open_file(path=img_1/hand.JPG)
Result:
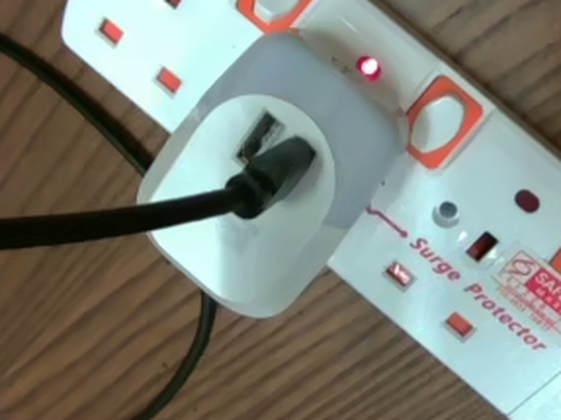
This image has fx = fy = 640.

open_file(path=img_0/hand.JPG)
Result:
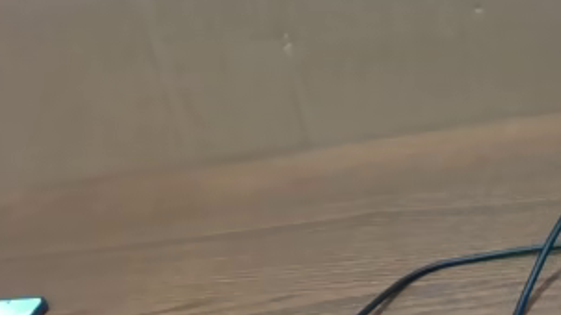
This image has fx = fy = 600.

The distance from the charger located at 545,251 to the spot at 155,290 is 29cm.
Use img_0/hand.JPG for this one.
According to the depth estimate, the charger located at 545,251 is 37cm from the camera.
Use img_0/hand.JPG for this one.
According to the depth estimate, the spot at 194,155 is 70cm from the camera.
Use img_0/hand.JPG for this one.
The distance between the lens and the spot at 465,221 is 45cm.
